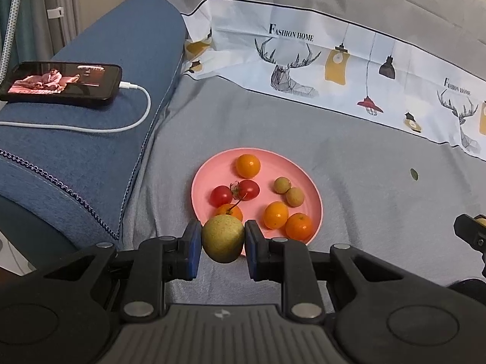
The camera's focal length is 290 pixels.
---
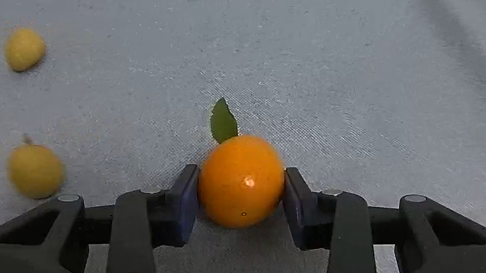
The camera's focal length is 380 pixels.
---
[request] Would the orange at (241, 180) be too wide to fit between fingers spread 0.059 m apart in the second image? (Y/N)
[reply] N.
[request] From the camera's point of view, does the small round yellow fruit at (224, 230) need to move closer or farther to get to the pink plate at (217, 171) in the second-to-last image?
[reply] Farther.
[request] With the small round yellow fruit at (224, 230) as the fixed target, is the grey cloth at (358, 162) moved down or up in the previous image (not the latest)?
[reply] Down.
